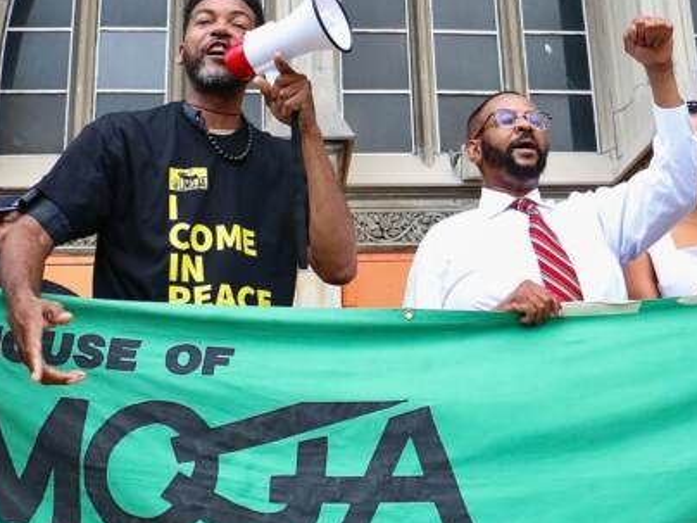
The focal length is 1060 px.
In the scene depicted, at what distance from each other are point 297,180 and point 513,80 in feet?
21.0

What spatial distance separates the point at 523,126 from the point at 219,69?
109cm

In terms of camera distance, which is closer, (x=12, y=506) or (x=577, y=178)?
(x=12, y=506)

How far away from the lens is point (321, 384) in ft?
9.59

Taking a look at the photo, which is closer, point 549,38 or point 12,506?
point 12,506

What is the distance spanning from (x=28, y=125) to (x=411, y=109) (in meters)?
3.33

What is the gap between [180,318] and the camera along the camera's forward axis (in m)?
2.94

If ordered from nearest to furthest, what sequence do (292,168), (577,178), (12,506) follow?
1. (12,506)
2. (292,168)
3. (577,178)

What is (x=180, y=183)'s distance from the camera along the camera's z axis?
10.3 ft

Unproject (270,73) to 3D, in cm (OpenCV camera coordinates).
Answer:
(-23, -54, 305)

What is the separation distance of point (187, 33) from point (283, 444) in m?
1.38

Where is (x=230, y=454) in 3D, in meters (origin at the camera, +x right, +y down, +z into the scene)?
(-0.31, 0.51, 2.85)

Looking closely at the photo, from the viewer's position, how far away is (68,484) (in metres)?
2.80

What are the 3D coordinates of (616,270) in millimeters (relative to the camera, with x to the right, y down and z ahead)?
(896, 29, 3483)

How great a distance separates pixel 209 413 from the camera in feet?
9.48

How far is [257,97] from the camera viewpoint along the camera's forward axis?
9232 mm

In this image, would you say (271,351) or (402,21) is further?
(402,21)

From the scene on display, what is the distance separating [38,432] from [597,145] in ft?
23.6

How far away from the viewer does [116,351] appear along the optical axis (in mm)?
2937

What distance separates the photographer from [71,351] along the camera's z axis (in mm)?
2940

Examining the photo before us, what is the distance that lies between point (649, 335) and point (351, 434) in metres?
0.90

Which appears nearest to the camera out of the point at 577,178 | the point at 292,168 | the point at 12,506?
the point at 12,506

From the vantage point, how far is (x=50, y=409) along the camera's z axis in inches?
113
